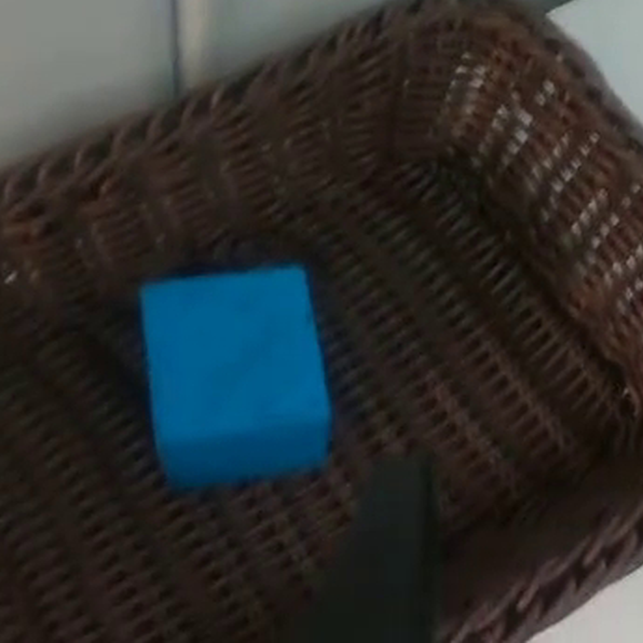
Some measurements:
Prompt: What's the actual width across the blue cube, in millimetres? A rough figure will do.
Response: ~48 mm

